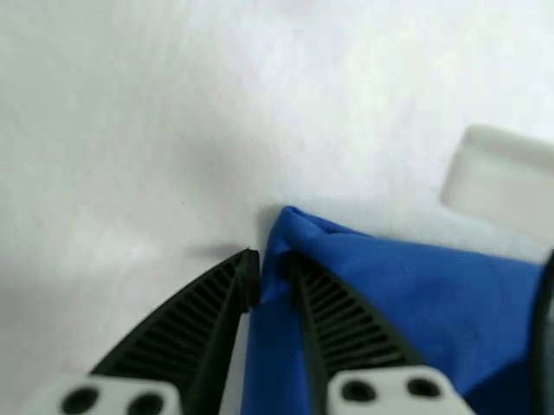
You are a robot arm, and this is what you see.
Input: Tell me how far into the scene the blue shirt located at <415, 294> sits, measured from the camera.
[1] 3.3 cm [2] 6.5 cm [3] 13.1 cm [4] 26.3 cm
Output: 3
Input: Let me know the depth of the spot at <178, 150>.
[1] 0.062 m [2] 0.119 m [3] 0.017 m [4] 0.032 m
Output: 2
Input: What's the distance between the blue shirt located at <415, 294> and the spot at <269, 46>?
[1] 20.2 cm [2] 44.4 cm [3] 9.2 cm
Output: 3
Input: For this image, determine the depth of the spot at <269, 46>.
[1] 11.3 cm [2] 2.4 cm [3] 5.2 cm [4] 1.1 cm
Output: 1
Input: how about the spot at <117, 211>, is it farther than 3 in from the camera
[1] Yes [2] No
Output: 1
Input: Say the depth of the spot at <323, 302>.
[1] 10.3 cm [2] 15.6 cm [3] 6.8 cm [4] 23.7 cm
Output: 1
